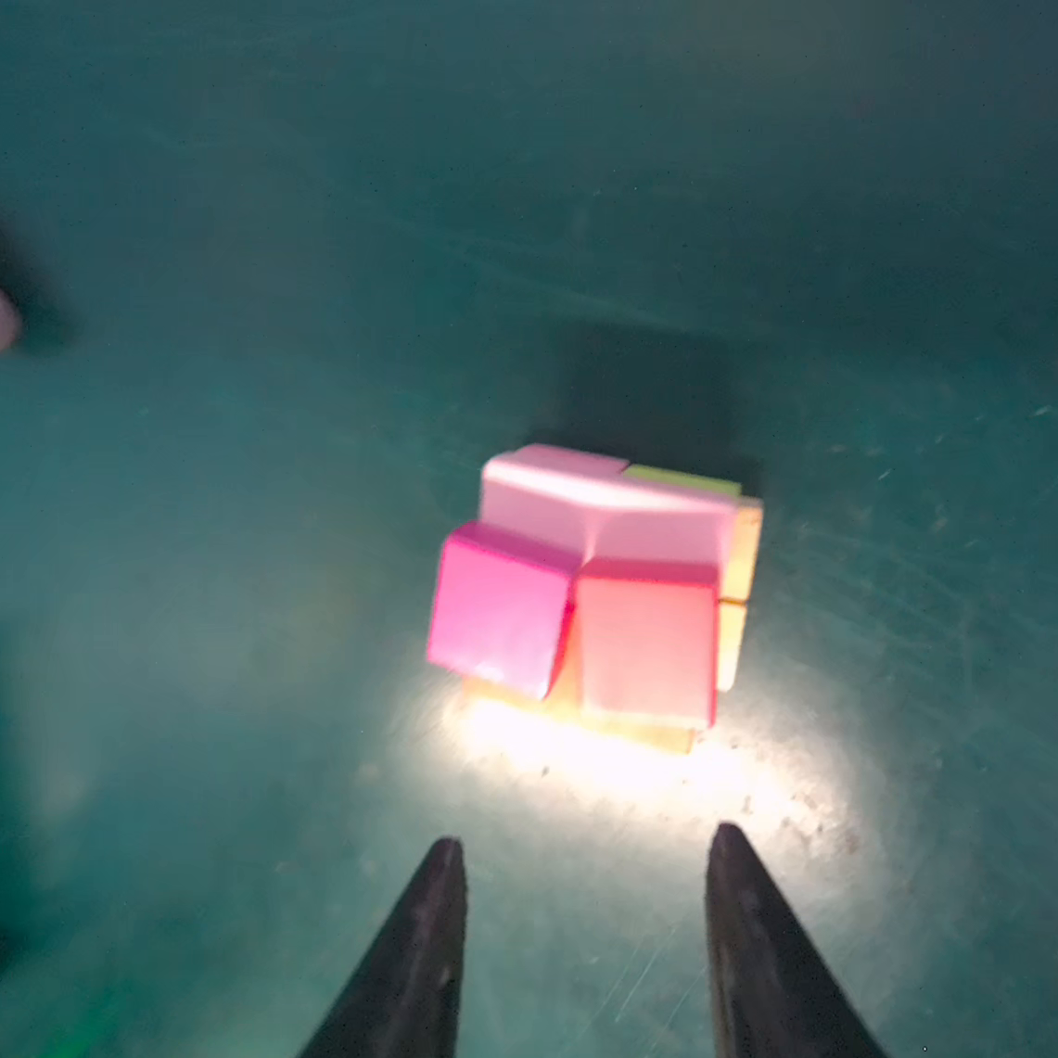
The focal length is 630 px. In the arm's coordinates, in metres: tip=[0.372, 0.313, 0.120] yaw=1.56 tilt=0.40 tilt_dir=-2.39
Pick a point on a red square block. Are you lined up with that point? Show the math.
Red square block: pixel (647, 608)
Spot straight below the gripper: (621, 717)
Error right in the picture ≈ 0.006 m
Error up in the picture ≈ 0.024 m
Picture right, in the arm's axes = (cos(yaw), sin(yaw)) = (cos(1.56), sin(1.56)) = (0.011, 1.000)
Picture up, in the arm's axes = (-sin(yaw), cos(yaw)) = (-1.000, 0.011)
Move = error right × picture right + error up × picture up = 0.006 × (0.011, 1.000) + 0.024 × (-1.000, 0.011) = (-0.024, 0.006) m
Goal = tip + move = (0.372, 0.313) + (-0.024, 0.006) = (0.348, 0.319) m
Distance to move = √((-0.024)² + 0.006²) = 0.025 m
Lined up (within 0.02 m)? 0.025 ≥ 0.02, so no
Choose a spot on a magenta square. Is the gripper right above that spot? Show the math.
Magenta square: pixel (504, 577)
Spot straight below the gripper: (621, 717)
Error right in the picture ≈ -0.026 m
Error up in the picture ≈ 0.029 m
Picture right, in the arm's axes = (cos(yaw), sin(yaw)) = (cos(1.56), sin(1.56)) = (0.011, 1.000)
Picture up, in the arm's axes = (-sin(yaw), cos(yaw)) = (-1.000, 0.011)
Move = error right × picture right + error up × picture up = -0.026 × (0.011, 1.000) + 0.029 × (-1.000, 0.011) = (-0.029, -0.026) m
Goal = tip + move = (0.372, 0.313) + (-0.029, -0.026) = (0.343, 0.287) m
Distance to move = √((-0.029)² + (-0.026)²) = 0.039 m
Lined up (within 0.02 m)? 0.039 ≥ 0.02, so no
